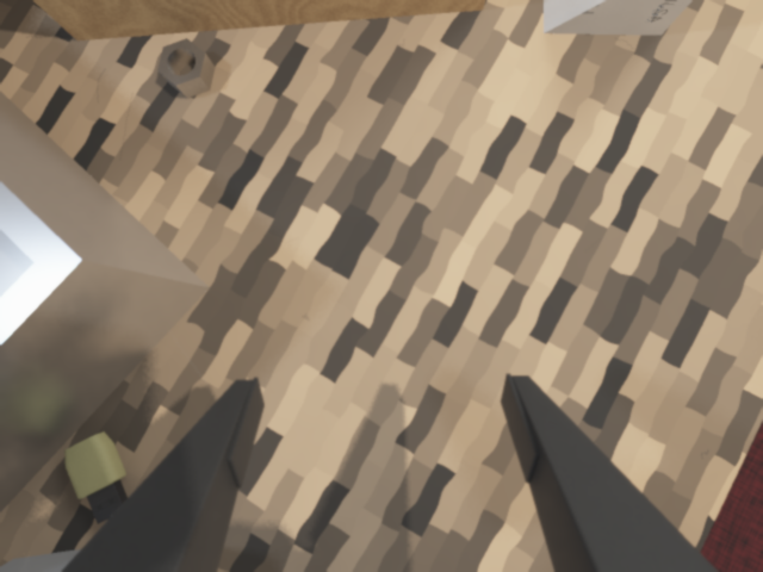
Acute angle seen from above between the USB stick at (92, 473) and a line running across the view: 63°
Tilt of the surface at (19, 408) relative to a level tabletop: 90°
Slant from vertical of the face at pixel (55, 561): 0°
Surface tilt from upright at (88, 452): 84°
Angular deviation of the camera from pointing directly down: 6°
